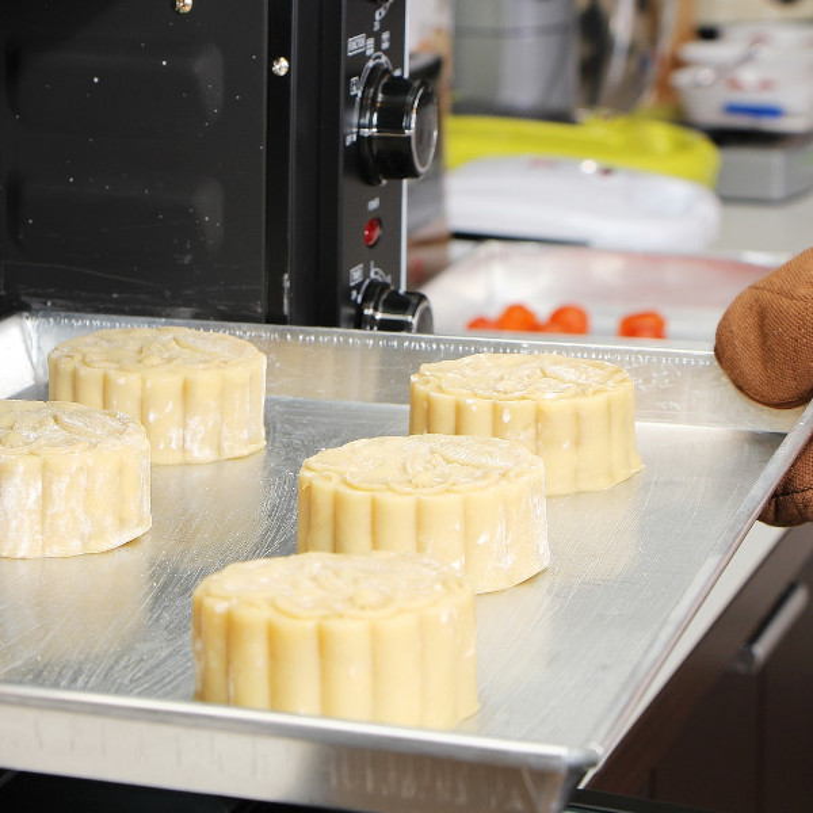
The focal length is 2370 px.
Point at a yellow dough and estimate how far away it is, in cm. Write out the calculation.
Pixel: (339, 638)
Edges: (193, 628), (474, 647)
Size in the image = √((474 − 193)² + (647 − 628)²) = 282 px
Physical size ≈ 7.5 cm
Distance = focal length × physical size ÷ size in the image = 2370 × 7.5 ÷ 282 = 63.0 cm
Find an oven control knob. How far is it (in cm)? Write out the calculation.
Pixel: (396, 126)
Edges: (396, 75), (396, 178)
Size in the image = 178 − 75 = 103 px
Physical size ≈ 3.7 cm
Distance = focal length × physical size ÷ size in the image = 2370 × 3.7 ÷ 103 = 85.1 cm
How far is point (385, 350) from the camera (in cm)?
83.9
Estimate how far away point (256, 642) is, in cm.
62.5
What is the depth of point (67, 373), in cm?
79.7
